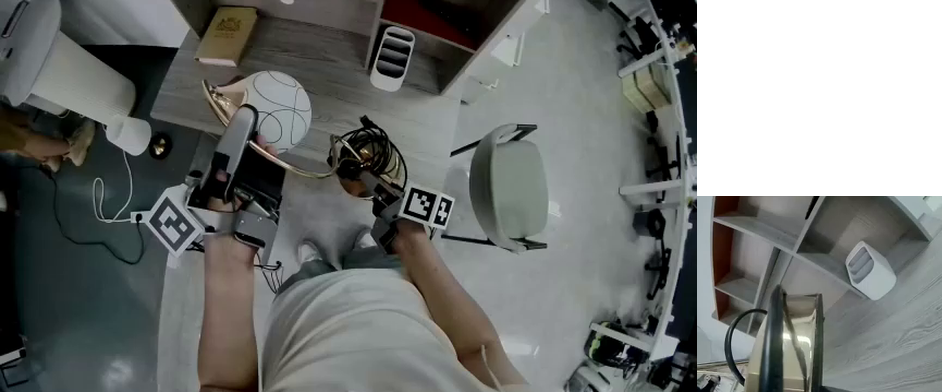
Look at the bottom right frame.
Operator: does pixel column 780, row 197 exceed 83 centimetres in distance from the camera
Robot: no
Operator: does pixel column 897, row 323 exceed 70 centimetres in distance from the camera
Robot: no
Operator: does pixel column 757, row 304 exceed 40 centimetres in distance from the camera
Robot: yes
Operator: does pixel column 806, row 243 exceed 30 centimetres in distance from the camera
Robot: yes
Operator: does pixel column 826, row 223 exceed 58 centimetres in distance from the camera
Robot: no
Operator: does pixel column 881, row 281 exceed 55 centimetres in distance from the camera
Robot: no
